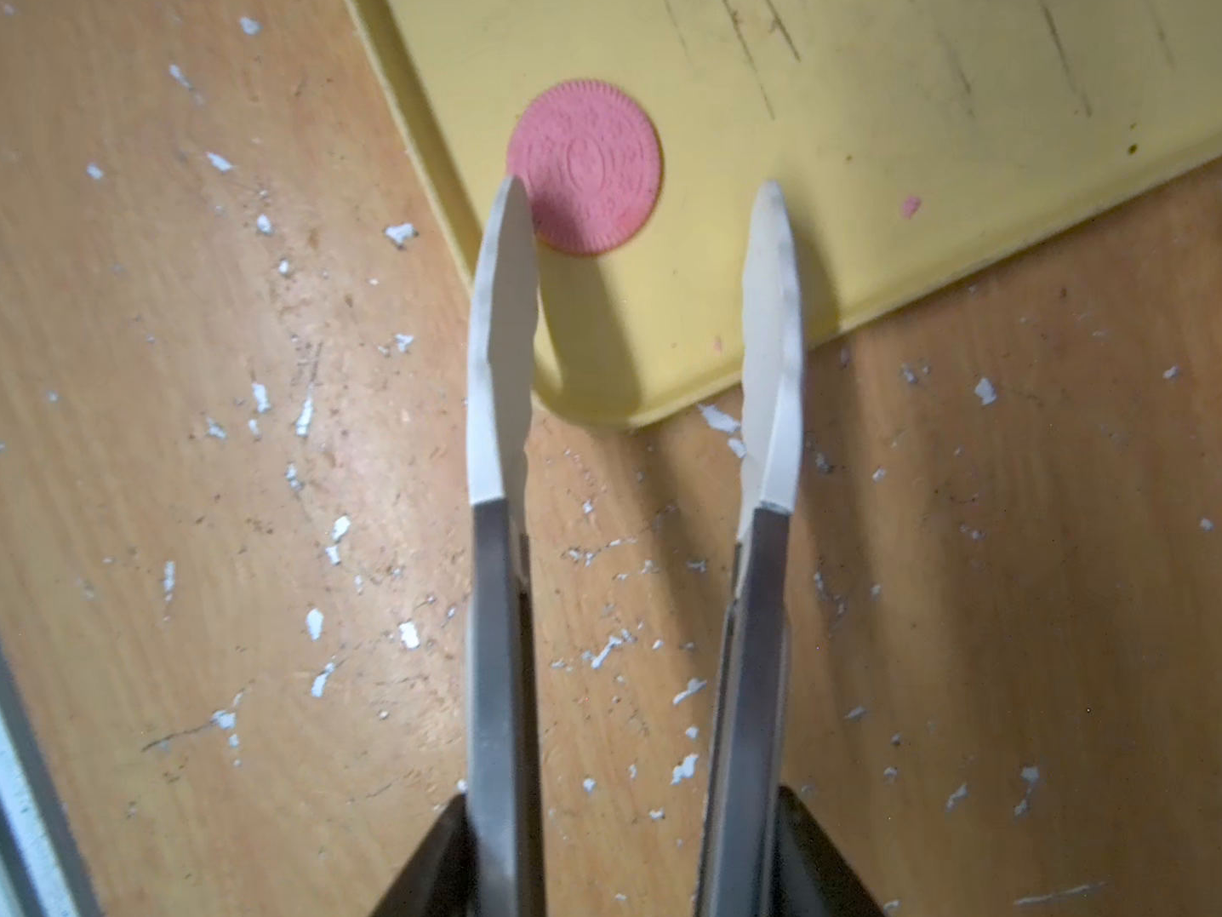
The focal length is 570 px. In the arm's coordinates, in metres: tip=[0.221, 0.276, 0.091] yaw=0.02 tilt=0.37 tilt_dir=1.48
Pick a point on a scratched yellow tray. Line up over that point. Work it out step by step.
Scratched yellow tray: at (1014, 106)
Where the gripper would land: (599, 641)
Error right in the image ≈ 0.118 m
Error up in the image ≈ 0.147 m
Image right, in the arm's axes = (cos(yaw), sin(yaw)) = (cos(0.02), sin(0.02)) = (1.000, 0.020)
Image up, in the arm's axes = (-sin(yaw), cos(yaw)) = (-0.020, 1.000)
Move = error right × image right + error up × image up = 0.118 × (1.000, 0.020) + 0.147 × (-0.020, 1.000) = (0.115, 0.149) m
New position = tip + move = (0.221, 0.276) + (0.115, 0.149) = (0.336, 0.425) m
Distance to move = √(0.115² + 0.149²) = 0.188 m
Lined up already (within 0.02 m)? 0.188 ≥ 0.02, so no
